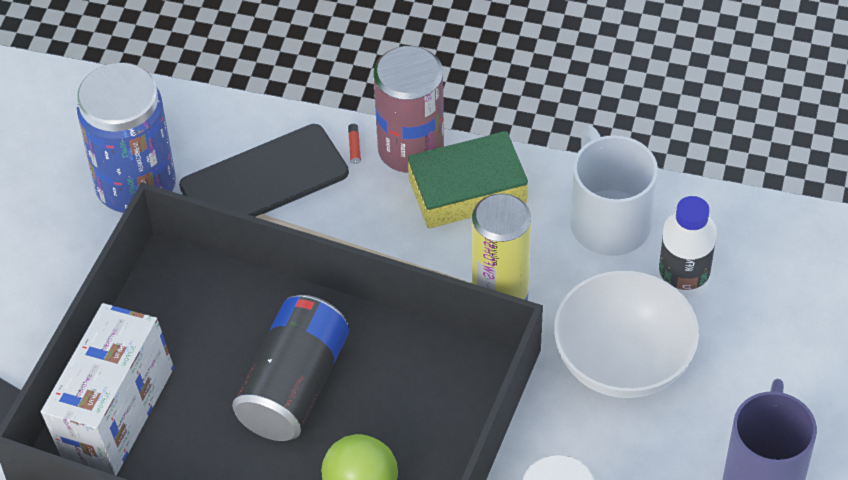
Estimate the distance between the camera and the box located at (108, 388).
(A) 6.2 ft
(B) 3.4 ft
A
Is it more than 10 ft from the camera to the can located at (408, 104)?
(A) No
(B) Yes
A
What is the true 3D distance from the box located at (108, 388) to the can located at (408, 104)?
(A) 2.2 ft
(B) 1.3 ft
B
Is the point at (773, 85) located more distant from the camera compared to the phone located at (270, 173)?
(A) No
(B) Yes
B
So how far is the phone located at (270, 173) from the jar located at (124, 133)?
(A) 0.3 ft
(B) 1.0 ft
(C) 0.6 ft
C
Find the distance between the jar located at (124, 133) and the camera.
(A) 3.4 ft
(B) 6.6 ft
B
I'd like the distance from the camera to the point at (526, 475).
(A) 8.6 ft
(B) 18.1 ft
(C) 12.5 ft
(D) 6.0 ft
D
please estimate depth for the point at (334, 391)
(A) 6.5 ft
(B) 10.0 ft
A
